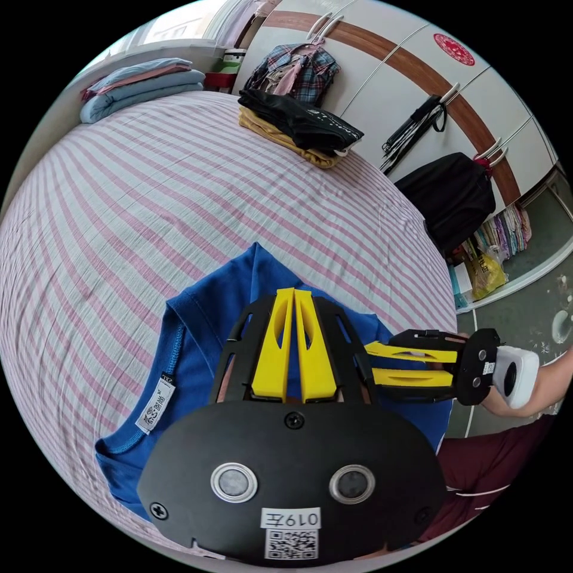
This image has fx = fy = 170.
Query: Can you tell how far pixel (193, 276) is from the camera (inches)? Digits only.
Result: 7.8
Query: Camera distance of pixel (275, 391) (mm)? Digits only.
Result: 61
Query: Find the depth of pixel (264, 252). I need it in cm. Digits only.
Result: 23.0
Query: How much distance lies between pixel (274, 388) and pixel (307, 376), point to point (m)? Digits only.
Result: 0.015
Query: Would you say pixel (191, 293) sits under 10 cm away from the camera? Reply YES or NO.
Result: NO
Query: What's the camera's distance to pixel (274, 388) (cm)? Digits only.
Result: 6.2
